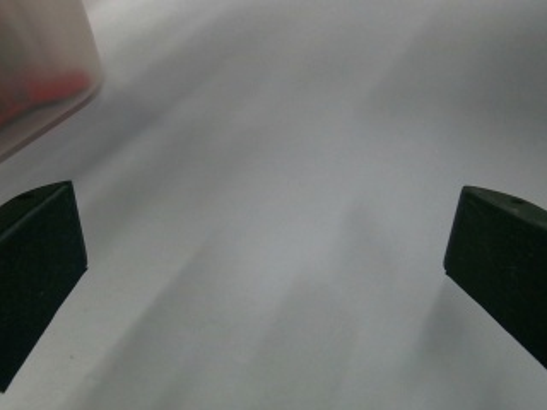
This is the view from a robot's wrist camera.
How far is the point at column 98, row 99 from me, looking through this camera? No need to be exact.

approximately 17 centimeters

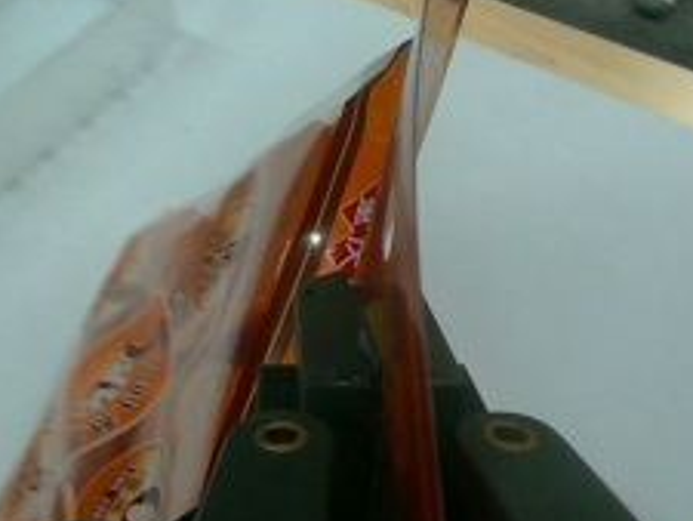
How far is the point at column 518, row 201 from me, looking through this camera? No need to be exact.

approximately 32 centimeters

